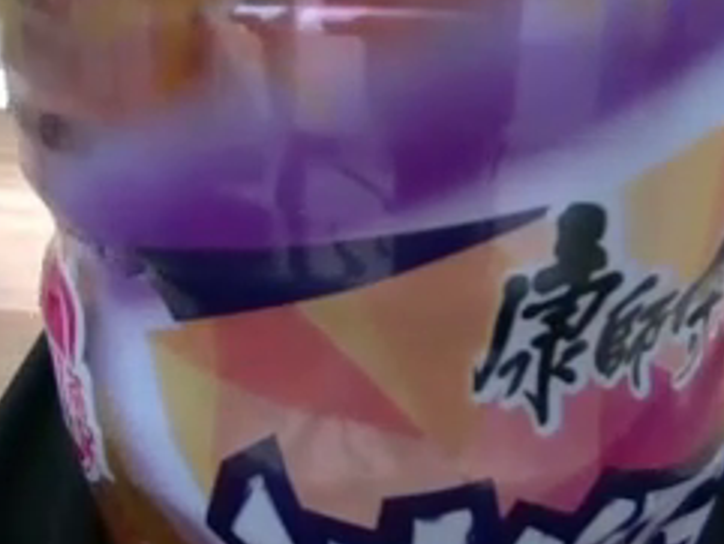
Tell me how far into the scene the spot at pixel column 374, row 347 sits, measured from the camera.
~67 mm
please estimate depth for the spot at pixel column 199, row 311
~68 mm
What distance separates the spot at pixel column 623, row 476 from the camera?
~75 mm
How far from the camera would you say the spot at pixel column 103, row 314 is?
~72 mm
How far is the spot at pixel column 623, row 476 away from the spot at pixel column 374, row 347?
~23 mm
Along the viewing direction, how far away is the spot at pixel column 611, row 437?
~74 mm
